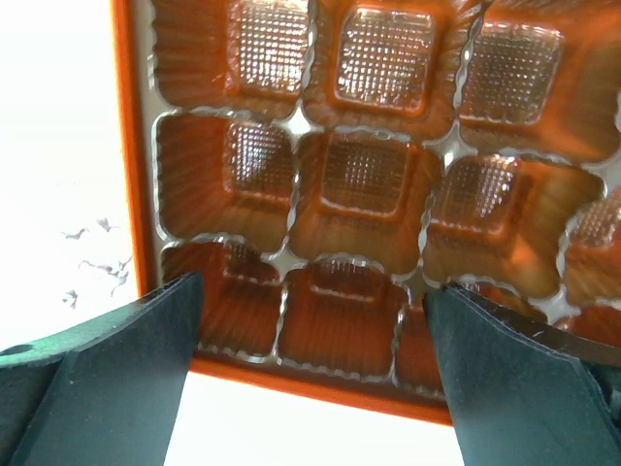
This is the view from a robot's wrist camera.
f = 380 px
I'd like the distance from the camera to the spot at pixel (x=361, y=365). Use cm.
approximately 13.9 centimetres
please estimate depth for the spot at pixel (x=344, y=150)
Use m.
approximately 0.153 metres
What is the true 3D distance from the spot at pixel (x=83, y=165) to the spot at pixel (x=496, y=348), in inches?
approximately 7.2 inches
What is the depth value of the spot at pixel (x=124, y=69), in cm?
approximately 10.1 centimetres
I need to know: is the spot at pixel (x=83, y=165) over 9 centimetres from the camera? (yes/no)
yes
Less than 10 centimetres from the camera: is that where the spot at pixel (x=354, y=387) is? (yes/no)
no
